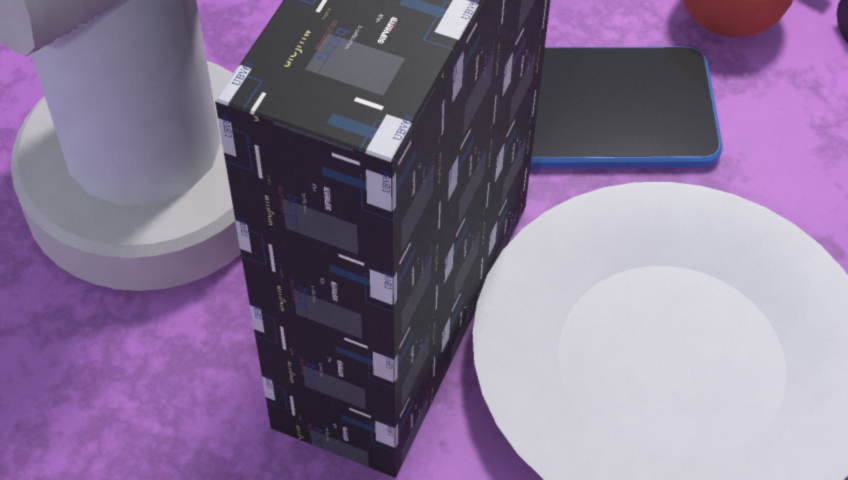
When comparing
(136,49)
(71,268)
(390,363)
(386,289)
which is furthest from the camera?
(71,268)

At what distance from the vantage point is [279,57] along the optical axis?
43.5 cm

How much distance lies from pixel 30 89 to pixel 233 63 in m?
0.105

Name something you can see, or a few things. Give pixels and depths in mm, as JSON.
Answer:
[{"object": "plate", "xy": [667, 340], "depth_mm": 627}]

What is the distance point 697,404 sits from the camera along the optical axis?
0.609m

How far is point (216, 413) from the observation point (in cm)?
60.8

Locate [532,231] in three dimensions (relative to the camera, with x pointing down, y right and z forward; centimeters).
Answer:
(-0.4, 5.0, 64.4)

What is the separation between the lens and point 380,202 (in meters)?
0.432

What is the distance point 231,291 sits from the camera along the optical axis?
2.115ft

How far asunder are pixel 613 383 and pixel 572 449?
0.043m

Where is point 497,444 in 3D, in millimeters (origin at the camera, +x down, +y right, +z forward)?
(89, 32, 601)

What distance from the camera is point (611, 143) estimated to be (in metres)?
0.687

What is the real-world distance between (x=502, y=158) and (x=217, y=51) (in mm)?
221

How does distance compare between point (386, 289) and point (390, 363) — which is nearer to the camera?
point (386, 289)

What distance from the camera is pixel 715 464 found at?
1.939ft

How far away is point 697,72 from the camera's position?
2.346ft

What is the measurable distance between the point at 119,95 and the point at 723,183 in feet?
0.979

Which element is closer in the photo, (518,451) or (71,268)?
(518,451)
